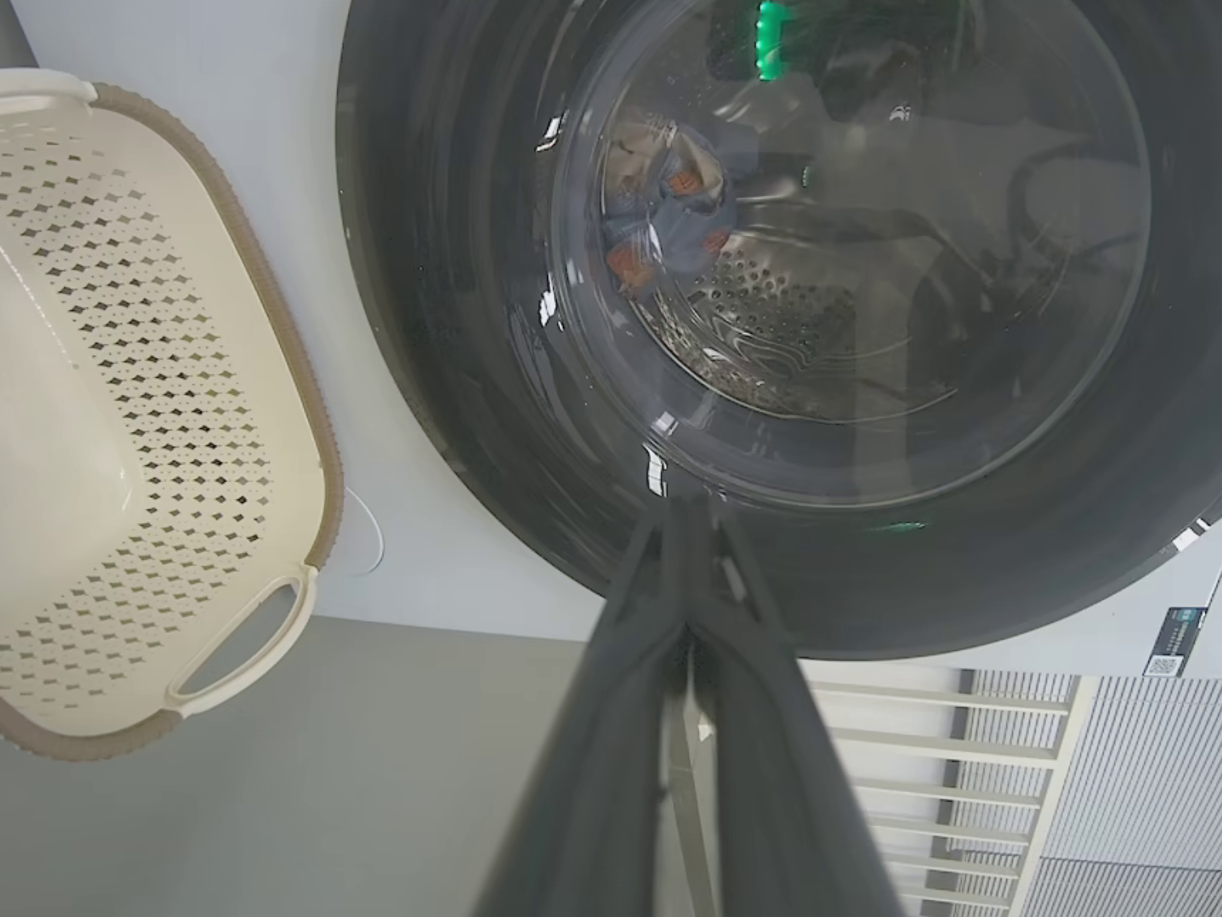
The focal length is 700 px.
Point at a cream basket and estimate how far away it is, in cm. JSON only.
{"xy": [73, 471], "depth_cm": 41.7}
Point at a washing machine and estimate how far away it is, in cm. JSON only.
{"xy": [907, 215], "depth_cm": 35.4}
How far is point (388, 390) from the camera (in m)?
0.44
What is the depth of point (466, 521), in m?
0.48
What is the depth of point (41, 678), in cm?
33.7
